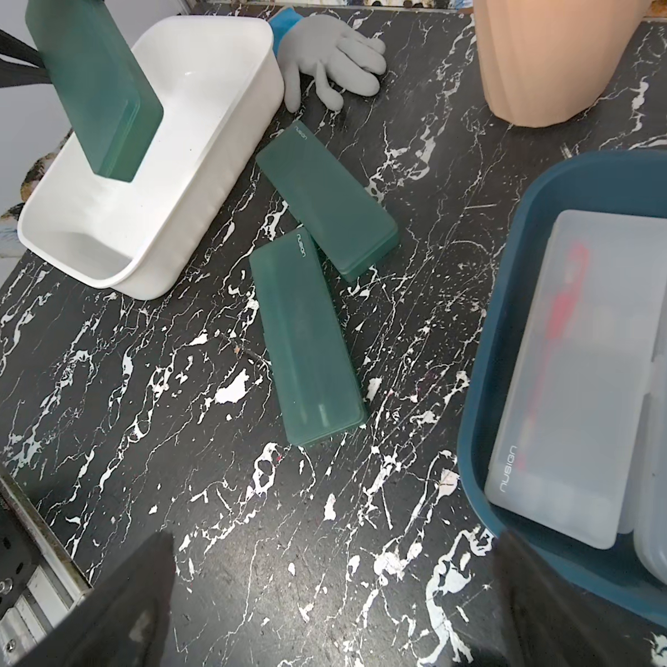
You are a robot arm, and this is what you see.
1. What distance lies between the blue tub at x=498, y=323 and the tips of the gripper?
about 7.6 inches
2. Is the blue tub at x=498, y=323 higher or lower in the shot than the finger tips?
higher
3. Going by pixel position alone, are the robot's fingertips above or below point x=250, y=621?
above
